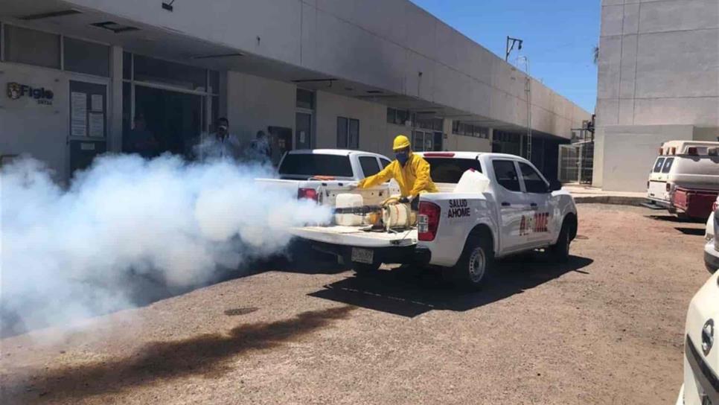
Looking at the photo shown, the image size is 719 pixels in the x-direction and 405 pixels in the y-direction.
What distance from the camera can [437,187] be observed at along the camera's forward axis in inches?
319

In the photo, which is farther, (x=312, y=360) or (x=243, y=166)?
(x=243, y=166)

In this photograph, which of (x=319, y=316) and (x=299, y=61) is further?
(x=299, y=61)

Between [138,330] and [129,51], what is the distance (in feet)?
23.7

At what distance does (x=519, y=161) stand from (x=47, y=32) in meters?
8.09

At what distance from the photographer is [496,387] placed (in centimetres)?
444

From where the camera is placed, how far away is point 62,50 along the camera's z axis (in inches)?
385

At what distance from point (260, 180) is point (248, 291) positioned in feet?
5.33

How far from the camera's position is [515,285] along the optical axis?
803cm

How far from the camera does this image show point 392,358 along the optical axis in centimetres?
500

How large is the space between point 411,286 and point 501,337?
221 centimetres

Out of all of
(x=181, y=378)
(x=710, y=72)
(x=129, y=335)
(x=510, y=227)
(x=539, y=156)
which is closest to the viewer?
(x=181, y=378)

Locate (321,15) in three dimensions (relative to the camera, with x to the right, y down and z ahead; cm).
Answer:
(-91, -452, 1370)

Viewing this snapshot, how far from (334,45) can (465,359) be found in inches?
419

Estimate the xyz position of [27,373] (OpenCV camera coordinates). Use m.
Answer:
(-2.65, 1.36, 4.53)

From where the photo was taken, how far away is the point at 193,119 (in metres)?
12.9

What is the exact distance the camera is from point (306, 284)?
7.89 meters

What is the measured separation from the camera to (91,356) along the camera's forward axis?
16.2 feet

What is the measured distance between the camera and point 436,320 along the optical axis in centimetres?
617

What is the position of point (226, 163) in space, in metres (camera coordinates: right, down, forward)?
(-2.10, -0.62, 8.96)

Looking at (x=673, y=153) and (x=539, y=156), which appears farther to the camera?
(x=539, y=156)

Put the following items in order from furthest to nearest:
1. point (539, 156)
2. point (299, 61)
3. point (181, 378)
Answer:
point (539, 156)
point (299, 61)
point (181, 378)

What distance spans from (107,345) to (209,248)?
9.49ft
